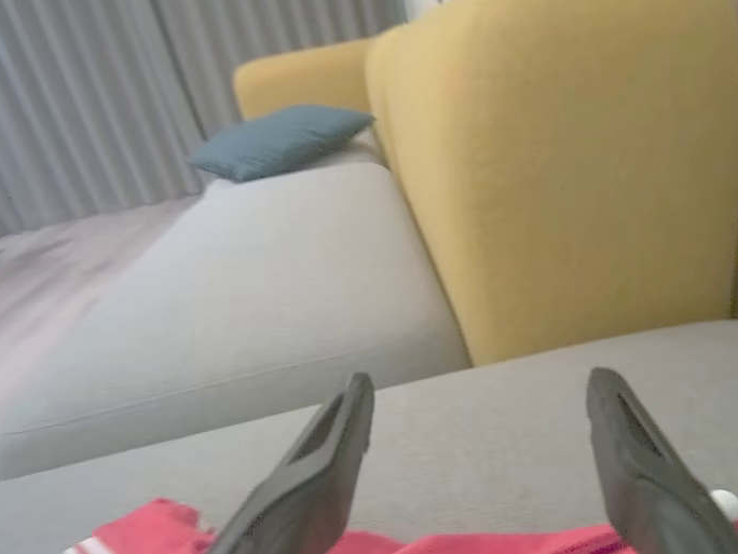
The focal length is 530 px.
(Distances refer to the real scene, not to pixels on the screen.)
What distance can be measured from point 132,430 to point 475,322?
15.60 inches

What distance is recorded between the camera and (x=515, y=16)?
1.521 feet

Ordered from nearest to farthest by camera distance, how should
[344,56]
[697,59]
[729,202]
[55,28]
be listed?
1. [697,59]
2. [729,202]
3. [344,56]
4. [55,28]

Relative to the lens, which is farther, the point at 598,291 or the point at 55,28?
the point at 55,28

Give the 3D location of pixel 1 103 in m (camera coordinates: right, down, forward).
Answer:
(-2.111, -0.993, 3.616)

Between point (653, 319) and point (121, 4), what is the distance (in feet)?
12.150

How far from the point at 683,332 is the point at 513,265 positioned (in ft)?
0.574

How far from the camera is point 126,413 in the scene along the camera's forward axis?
624 millimetres

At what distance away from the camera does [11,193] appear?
149.07 inches

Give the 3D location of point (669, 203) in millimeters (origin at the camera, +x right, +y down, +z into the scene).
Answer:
(294, -75, 492)

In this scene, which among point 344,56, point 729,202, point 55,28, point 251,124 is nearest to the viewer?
point 729,202

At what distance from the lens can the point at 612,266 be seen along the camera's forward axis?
515 mm

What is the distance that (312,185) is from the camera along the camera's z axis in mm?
1383

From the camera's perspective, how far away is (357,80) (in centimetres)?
271.0

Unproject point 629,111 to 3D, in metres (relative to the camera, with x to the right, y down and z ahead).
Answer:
(0.233, -0.150, 0.463)

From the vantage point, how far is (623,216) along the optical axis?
19.52 inches

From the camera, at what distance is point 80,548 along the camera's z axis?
291mm

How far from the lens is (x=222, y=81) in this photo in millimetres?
3619

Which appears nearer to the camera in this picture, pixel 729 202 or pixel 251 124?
pixel 729 202

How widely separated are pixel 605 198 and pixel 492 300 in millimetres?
153

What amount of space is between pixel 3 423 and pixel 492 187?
60.1cm

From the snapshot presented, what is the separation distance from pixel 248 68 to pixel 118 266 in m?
1.121

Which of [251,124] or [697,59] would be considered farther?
[251,124]
